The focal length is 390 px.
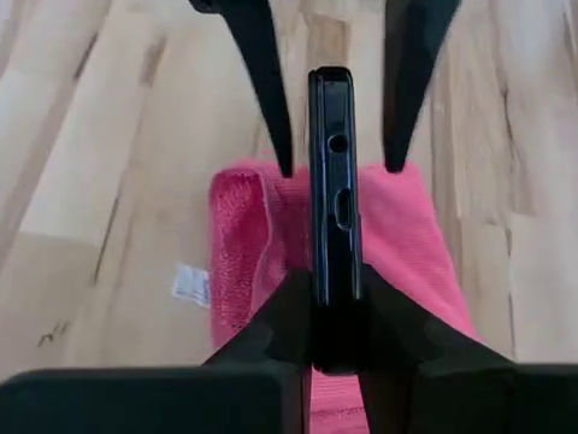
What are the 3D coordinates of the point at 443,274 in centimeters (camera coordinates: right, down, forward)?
(9.4, 3.5, 23.4)

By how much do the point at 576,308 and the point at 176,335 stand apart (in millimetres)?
266

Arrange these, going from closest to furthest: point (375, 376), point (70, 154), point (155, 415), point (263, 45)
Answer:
1. point (155, 415)
2. point (375, 376)
3. point (263, 45)
4. point (70, 154)

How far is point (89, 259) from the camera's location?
220mm

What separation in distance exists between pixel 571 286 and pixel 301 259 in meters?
0.20

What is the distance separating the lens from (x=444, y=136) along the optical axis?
0.30 meters

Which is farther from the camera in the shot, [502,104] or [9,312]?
[502,104]

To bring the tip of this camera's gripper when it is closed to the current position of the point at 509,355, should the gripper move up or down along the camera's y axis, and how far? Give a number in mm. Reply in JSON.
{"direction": "down", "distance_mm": 69}

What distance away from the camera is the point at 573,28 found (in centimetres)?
38.0

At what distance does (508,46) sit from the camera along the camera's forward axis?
35.2cm

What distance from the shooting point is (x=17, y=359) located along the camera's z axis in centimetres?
19.6

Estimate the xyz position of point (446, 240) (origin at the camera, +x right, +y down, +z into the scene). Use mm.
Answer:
(108, 16, 265)

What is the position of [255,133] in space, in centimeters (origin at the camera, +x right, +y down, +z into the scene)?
(-2.3, -5.8, 27.1)

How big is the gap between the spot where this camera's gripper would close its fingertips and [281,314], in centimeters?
3.8

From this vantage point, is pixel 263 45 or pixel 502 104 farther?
pixel 502 104

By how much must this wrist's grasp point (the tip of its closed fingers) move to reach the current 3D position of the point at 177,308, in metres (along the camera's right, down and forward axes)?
(-0.075, 0.032, 0.110)

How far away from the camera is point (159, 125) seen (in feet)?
0.85

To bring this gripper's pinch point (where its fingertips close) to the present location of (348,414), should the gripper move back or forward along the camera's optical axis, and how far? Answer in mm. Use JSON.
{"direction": "forward", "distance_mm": 94}

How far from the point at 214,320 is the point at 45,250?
10.3 centimetres

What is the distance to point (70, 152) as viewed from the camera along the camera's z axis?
0.24 m

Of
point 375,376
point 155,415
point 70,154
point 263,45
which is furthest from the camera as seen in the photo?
point 70,154

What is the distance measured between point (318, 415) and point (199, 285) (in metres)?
0.10

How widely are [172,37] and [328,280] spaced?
0.27 m

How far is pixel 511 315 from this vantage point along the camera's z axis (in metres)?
0.25

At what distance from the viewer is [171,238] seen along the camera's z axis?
23.3cm

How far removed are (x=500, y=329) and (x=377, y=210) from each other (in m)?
0.11

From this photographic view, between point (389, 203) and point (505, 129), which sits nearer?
point (389, 203)
